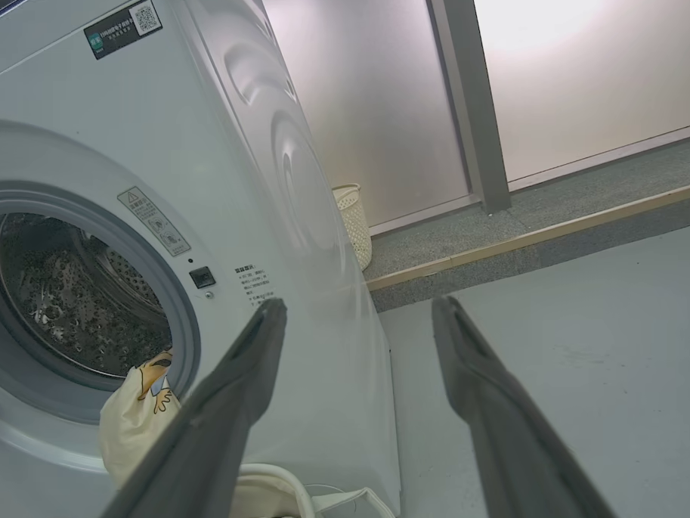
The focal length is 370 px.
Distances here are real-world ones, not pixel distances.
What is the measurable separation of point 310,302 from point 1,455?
545 mm

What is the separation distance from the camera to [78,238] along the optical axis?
0.82 m

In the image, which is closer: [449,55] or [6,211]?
[6,211]

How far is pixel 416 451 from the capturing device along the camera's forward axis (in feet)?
2.27

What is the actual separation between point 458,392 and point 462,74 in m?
1.24

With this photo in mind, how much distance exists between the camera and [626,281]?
88.5 cm

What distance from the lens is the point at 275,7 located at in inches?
46.12

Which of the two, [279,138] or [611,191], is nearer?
[279,138]

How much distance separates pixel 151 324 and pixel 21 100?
0.63 metres

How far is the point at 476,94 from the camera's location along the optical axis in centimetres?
114.0

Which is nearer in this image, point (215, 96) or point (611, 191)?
point (215, 96)

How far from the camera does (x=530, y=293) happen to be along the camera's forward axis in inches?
39.08

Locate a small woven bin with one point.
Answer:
(354, 218)

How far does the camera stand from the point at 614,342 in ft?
2.43

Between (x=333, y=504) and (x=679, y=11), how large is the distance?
65.55 inches

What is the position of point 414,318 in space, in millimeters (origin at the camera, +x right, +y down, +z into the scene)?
(202, 175, 1084)

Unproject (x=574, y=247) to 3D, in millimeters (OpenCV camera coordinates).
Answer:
(655, -32, 1036)

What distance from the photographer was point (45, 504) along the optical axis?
60.1 centimetres
